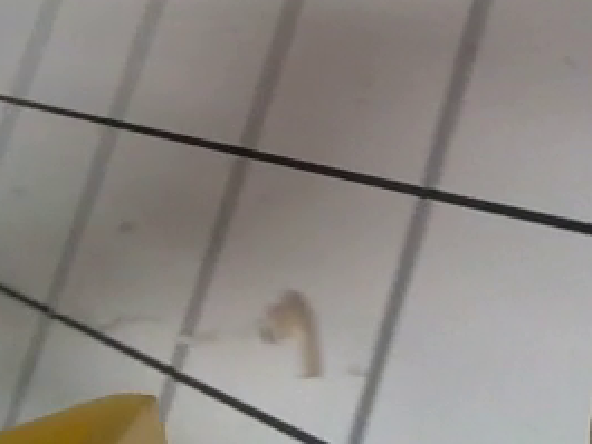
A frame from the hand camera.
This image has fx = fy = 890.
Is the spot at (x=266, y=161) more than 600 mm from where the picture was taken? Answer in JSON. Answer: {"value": false}
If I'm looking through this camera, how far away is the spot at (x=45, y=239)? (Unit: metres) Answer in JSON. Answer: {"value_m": 0.476}
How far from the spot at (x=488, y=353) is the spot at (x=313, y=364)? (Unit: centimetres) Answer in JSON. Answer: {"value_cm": 7.4}
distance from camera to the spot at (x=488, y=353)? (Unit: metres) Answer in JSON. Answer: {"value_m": 0.302}
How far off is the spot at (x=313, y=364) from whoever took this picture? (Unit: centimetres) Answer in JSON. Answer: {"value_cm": 34.7}
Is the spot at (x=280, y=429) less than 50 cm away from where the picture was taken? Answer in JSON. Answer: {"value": true}
